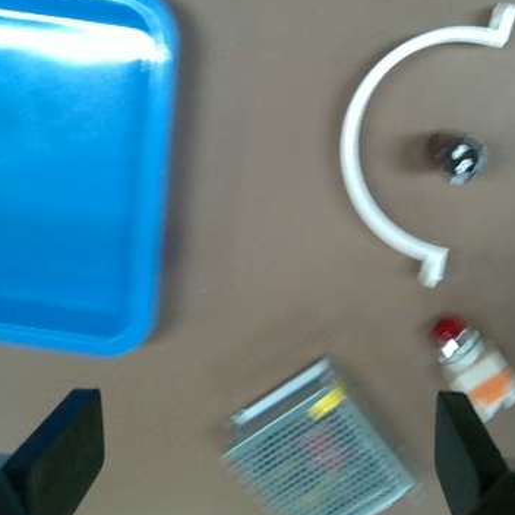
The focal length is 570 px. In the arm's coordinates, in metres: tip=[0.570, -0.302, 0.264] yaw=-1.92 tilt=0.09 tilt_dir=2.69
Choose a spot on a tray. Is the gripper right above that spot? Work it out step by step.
Tray: pixel (2, 95)
Spot straight below the gripper: (294, 226)
Error right in the picture ≈ -0.210 m
Error up in the picture ≈ 0.102 m
Picture right, in the arm's axes = (cos(yaw), sin(yaw)) = (cos(-1.92), sin(-1.92)) = (-0.342, -0.940)
Picture up, in the arm's axes = (-sin(yaw), cos(yaw)) = (0.940, -0.342)
Move = error right × picture right + error up × picture up = -0.210 × (-0.342, -0.940) + 0.102 × (0.940, -0.342) = (0.168, 0.163) m
Goal = tip + move = (0.570, -0.302) + (0.168, 0.163) = (0.738, -0.139) m
Length of the move = √(0.168² + 0.163²) = 0.234 m
Lined up (within 0.02 m)? 0.234 ≥ 0.02, so no
